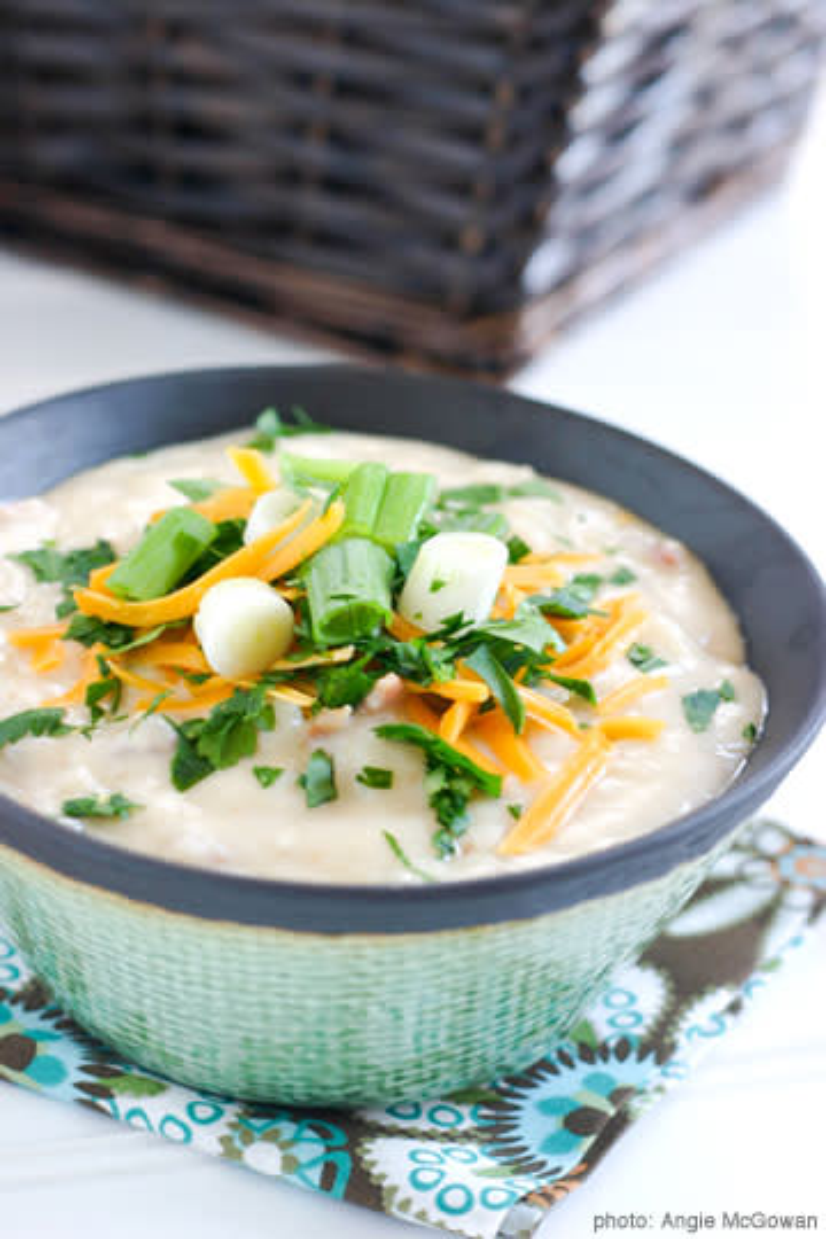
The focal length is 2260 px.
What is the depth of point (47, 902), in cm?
33.8
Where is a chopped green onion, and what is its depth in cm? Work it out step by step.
Position in the image: (164, 556)
Edges: (120, 595), (205, 517)
Span in pixels = √((205 − 120)² + (595 − 517)²) = 115 px
True span ≈ 1.9 cm
Distance = focal length × true span / span in pixels = 2260 × 1.9 / 115 = 37.3 cm
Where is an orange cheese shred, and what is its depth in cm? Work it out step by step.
Position in the image: (219, 572)
Edges: (83, 613), (343, 517)
Span in pixels = √((343 − 83)² + (613 − 517)²) = 277 px
True span ≈ 4.5 cm
Distance = focal length × true span / span in pixels = 2260 × 4.5 / 277 = 36.7 cm
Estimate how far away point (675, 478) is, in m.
0.432
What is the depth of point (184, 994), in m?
0.338
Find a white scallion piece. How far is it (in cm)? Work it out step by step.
Position in the image: (453, 579)
Edges: (404, 618), (503, 542)
Span in pixels = √((503 − 404)² + (618 − 542)²) = 125 px
True span ≈ 2.0 cm
Distance = focal length × true span / span in pixels = 2260 × 2.0 / 125 = 36.2 cm
